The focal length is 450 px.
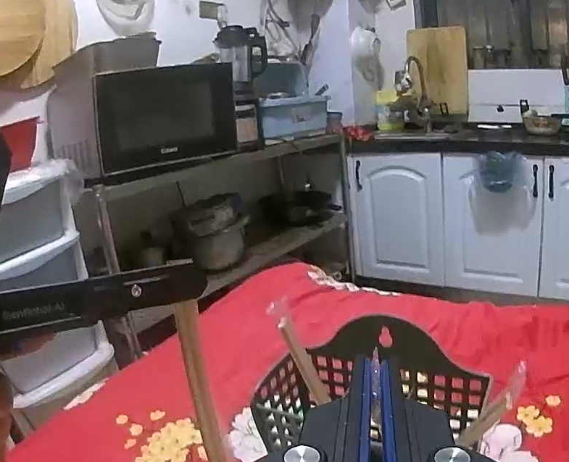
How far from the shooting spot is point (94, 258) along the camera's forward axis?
1305 millimetres

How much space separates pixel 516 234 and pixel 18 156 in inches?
66.28

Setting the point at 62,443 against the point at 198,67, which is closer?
the point at 62,443

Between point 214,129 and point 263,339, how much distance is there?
2.375 feet

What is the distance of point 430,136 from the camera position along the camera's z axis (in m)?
1.793

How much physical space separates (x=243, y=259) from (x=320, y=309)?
0.819m

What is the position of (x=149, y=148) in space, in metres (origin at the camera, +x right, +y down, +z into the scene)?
(-0.355, -0.213, 1.110)

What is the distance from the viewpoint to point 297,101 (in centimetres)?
168.0

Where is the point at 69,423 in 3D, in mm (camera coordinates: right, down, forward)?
(-290, 235, 489)

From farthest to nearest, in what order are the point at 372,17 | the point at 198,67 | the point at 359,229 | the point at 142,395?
the point at 372,17
the point at 359,229
the point at 198,67
the point at 142,395

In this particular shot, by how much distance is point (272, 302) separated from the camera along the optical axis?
748 mm

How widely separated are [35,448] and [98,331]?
709 millimetres

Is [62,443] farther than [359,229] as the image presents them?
No

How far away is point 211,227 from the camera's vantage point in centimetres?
135.6

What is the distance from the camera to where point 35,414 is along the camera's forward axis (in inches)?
36.05

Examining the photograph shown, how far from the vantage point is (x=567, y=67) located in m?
1.717

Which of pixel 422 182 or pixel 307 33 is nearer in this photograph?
pixel 422 182

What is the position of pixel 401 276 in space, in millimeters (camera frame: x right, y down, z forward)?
(526, 203, 1949)

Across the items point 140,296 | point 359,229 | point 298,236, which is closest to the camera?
point 140,296

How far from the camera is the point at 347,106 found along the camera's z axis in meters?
2.152

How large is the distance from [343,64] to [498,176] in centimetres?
100.2

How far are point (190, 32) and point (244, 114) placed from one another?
529 mm

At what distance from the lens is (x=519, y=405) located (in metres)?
0.399
